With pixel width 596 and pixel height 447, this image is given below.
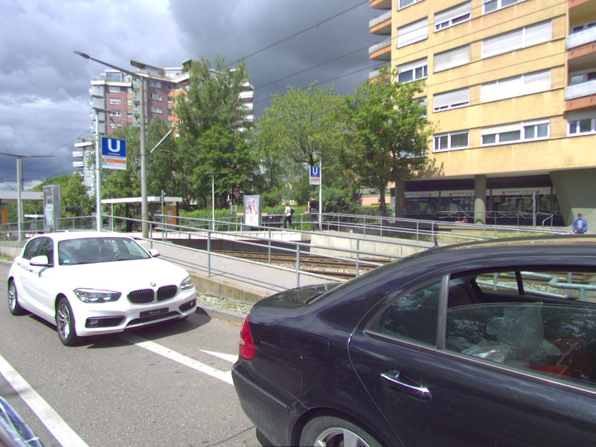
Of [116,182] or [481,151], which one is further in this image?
[116,182]

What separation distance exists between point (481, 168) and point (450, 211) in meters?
5.83

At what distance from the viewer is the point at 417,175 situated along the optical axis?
24.3 metres

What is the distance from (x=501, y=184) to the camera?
26962mm

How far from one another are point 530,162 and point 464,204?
706 cm

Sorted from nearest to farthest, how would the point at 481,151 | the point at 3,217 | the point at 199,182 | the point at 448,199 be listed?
the point at 3,217 → the point at 481,151 → the point at 448,199 → the point at 199,182

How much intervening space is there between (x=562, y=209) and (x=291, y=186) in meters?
38.1

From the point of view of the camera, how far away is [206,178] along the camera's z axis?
51039 mm

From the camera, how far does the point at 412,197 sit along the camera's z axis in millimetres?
31258

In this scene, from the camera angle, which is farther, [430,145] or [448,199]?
[448,199]

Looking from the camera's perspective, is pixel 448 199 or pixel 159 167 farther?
pixel 159 167

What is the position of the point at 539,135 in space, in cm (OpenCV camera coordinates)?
(1449, -517, 2240)

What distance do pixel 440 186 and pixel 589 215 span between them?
10338 millimetres

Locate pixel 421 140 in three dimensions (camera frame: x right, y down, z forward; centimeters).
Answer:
(779, -507, 2351)

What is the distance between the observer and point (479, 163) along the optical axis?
2446 cm

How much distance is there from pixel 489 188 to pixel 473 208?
1.95 meters

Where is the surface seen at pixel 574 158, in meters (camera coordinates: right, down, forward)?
(15.50, -3.54, 20.96)

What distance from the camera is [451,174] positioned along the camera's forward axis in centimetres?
2572

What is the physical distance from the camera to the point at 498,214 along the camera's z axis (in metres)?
27.6

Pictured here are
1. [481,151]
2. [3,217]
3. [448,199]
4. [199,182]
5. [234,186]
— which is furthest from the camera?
[234,186]

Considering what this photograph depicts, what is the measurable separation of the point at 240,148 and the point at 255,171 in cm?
1266

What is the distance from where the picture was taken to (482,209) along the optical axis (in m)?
25.3

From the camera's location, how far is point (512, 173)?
24.5 m
